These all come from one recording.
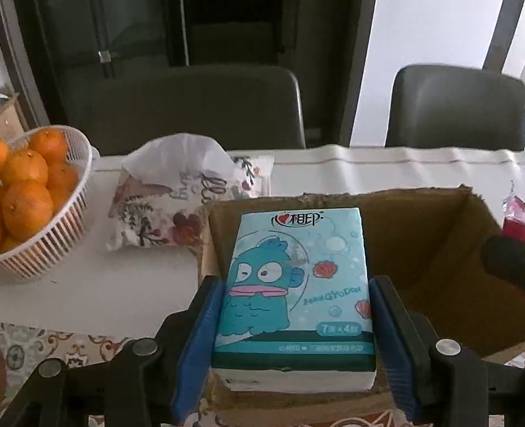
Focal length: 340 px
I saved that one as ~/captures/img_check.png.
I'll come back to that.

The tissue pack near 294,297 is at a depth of 11 centimetres.
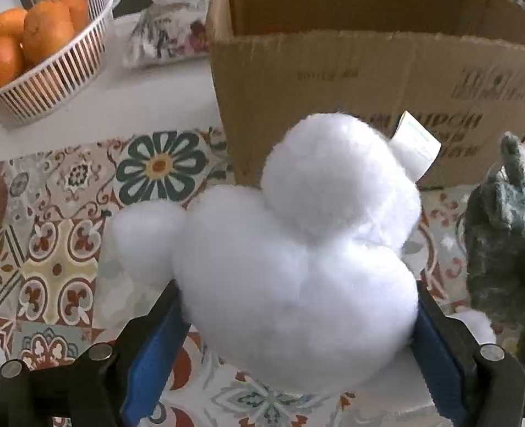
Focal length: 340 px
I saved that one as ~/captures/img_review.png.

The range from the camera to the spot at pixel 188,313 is 10 centimetres.
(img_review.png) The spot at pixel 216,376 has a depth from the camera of 22 centimetres.
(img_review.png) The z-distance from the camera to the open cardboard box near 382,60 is 15 centimetres.
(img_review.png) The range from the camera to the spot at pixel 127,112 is 35 centimetres.
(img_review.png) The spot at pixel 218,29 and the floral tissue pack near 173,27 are 24 centimetres apart.
